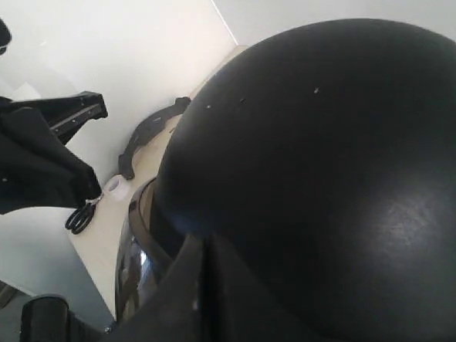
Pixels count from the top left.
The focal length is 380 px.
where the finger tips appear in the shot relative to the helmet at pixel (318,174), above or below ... below
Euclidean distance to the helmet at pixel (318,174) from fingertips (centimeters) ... 6.4
